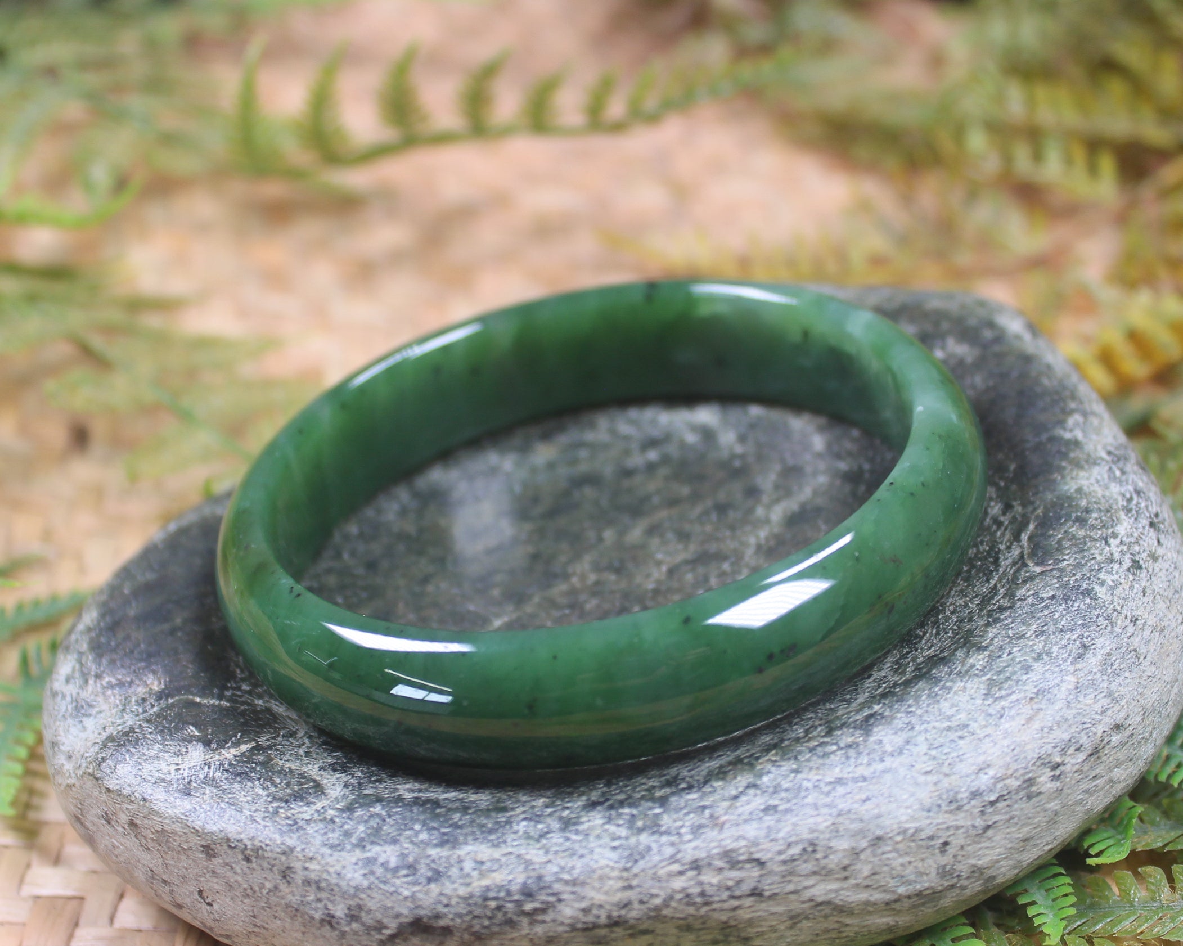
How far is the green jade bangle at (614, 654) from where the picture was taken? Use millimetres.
around 151 mm

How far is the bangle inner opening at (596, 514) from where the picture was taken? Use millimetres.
around 190 mm

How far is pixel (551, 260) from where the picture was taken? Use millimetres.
around 259 mm

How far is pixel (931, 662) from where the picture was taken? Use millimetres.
around 158 mm

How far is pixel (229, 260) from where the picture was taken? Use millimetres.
around 249 mm

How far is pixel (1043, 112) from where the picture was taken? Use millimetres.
around 256 mm

